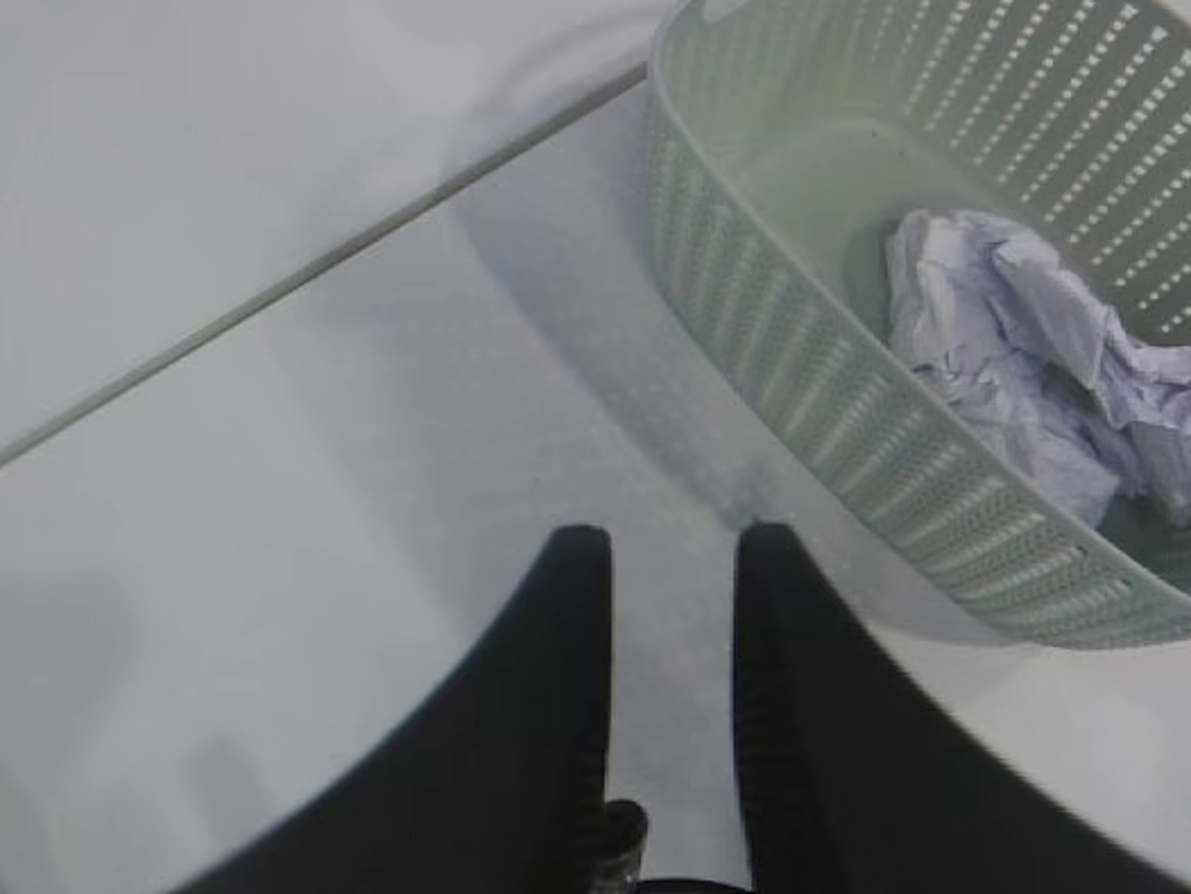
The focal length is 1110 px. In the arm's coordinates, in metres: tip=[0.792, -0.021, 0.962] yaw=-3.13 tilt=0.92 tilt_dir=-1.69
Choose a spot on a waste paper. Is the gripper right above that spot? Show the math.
Waste paper: at (1051, 376)
Spot straight below the gripper: (533, 820)
Gap right in the picture ≈ 0.148 m
Gap up in the picture ≈ 0.127 m
Picture right, in the arm's axes = (cos(yaw), sin(yaw)) = (cos(-3.13), sin(-3.13)) = (-1.000, -0.012)
Picture up, in the arm's axes = (-sin(yaw), cos(yaw)) = (0.012, -1.000)
Move = gap right × picture right + gap up × picture up = 0.148 × (-1.000, -0.012) + 0.127 × (0.012, -1.000) = (-0.146, -0.129) m
Goal = tip + move = (0.792, -0.021) + (-0.146, -0.129) = (0.646, -0.150) m
Length of the move = √((-0.146)² + (-0.129)²) = 0.195 m
Lined up (within 0.02 m)? 0.195 ≥ 0.02, so no
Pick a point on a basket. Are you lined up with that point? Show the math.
Basket: at (768, 293)
Spot straight below the gripper: (533, 820)
Gap right in the picture ≈ 0.043 m
Gap up in the picture ≈ 0.112 m
Picture right, in the arm's axes = (cos(yaw), sin(yaw)) = (cos(-3.13), sin(-3.13)) = (-1.000, -0.012)
Picture up, in the arm's axes = (-sin(yaw), cos(yaw)) = (0.012, -1.000)
Move = gap right × picture right + gap up × picture up = 0.043 × (-1.000, -0.012) + 0.112 × (0.012, -1.000) = (-0.042, -0.113) m
Goal = tip + move = (0.792, -0.021) + (-0.042, -0.113) = (0.750, -0.134) m
Length of the move = √((-0.042)² + (-0.113)²) = 0.121 m
Lined up (within 0.02 m)? 0.121 ≥ 0.02, so no
